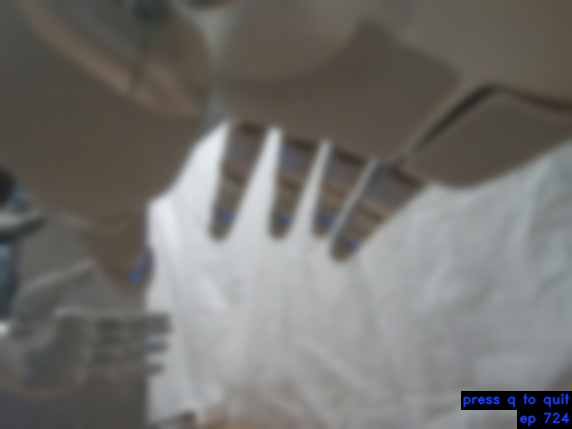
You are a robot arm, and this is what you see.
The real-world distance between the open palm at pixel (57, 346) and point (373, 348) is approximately 51.0 cm.
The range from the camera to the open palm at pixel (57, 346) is 33.8 cm.
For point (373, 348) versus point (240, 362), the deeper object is point (240, 362).
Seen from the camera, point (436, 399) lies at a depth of 52.1 cm.
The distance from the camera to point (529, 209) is 48.9 cm.
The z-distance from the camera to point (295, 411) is 67.3 cm.
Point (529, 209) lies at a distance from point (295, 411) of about 55.4 cm.
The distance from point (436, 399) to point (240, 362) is 45.7 cm.
